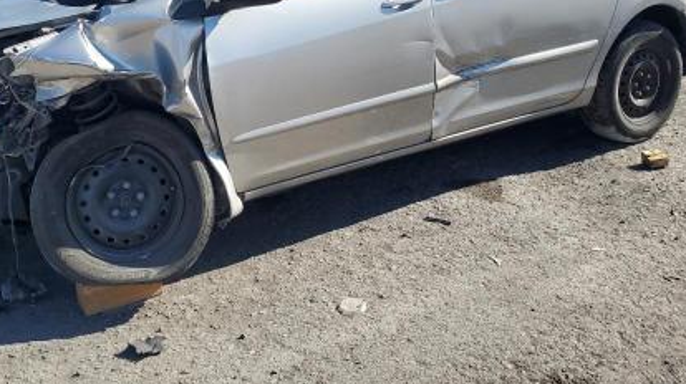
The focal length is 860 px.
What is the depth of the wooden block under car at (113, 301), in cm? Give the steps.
Edges: (75, 293), (161, 291)
Actual size ≈ 35.3 cm
Size in pixels = sqrt((161 - 75)^2 + (293 - 291)^2) = 86 px
Depth = focal length * actual size / size in pixels = 860 * 35.3 / 86 = 353.0 cm
